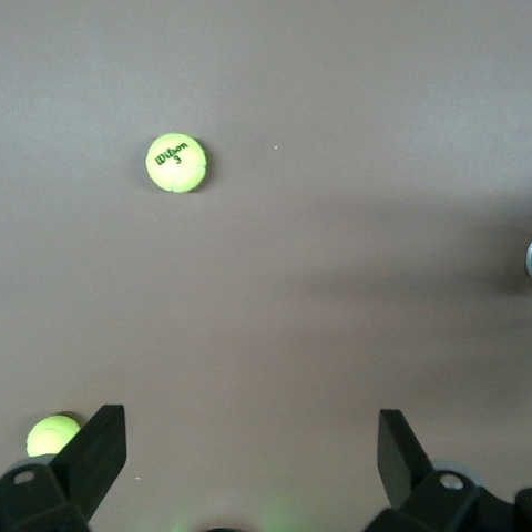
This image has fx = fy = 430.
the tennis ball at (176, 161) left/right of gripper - left
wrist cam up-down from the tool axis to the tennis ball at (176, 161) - up: 0.16 m
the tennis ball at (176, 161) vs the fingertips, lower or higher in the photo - higher
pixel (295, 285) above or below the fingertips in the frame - above
